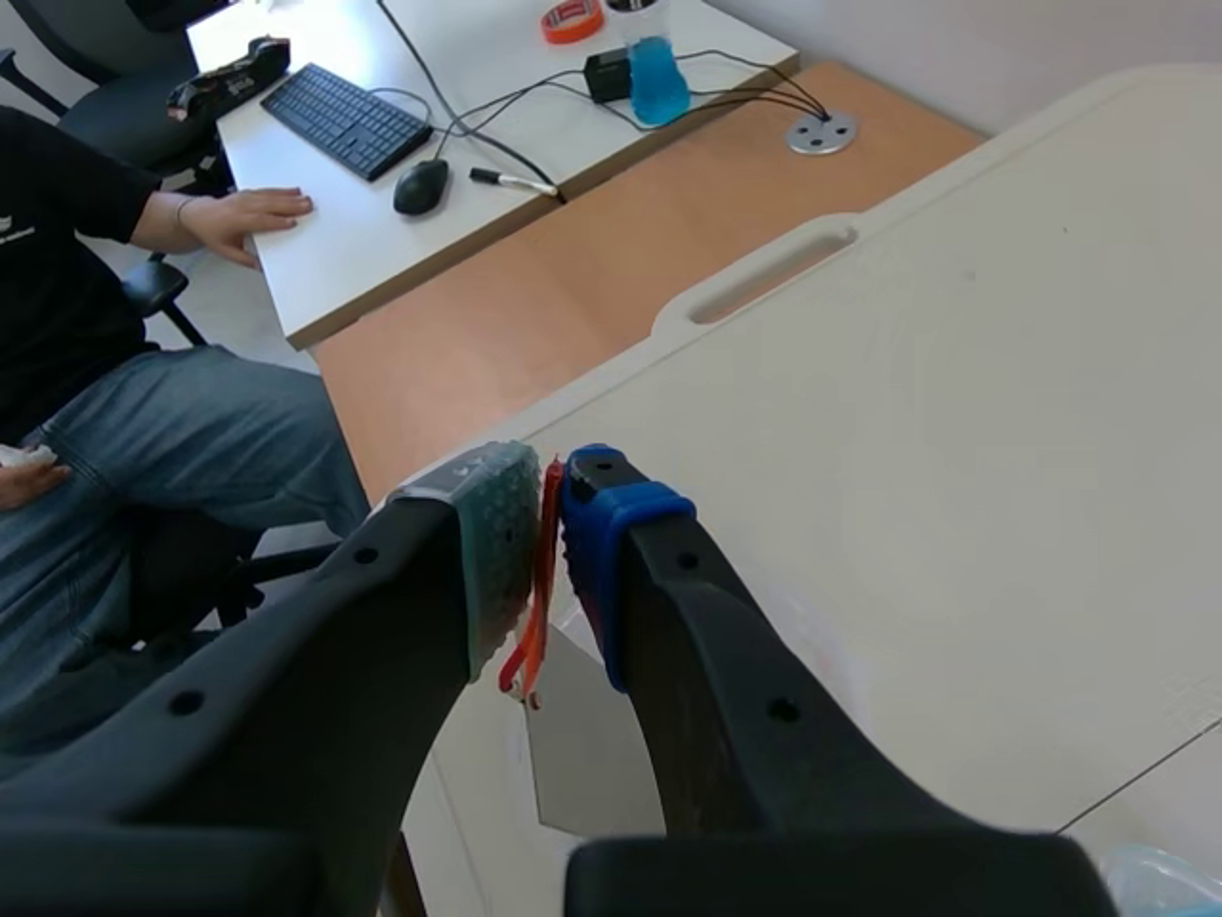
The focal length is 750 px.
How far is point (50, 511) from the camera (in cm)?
96.8
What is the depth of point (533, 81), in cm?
101.7
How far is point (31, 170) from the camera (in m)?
1.020
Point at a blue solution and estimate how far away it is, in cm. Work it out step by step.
Location: (659, 86)
Edge pixels: (637, 42), (669, 119)
Size in the image = sqrt((669 - 637)^2 + (119 - 42)^2) = 83 px
Physical size: about 9.1 cm
Distance from the camera = focal length * physical size / size in the image = 750 * 9.1 / 83 = 82.2 cm
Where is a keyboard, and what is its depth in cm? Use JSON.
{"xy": [340, 119], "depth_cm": 107.3}
